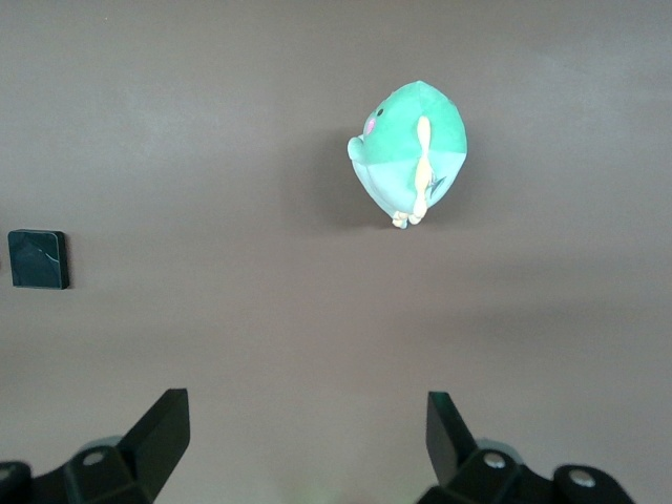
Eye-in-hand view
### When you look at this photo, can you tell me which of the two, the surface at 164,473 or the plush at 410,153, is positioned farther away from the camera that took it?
The plush at 410,153

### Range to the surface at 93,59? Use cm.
~53.8 cm

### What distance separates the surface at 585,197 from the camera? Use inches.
~21.9 in

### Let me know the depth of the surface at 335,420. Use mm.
~627 mm

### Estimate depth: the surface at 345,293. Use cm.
~58.9 cm

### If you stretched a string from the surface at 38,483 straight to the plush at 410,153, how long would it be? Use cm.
~35.1 cm

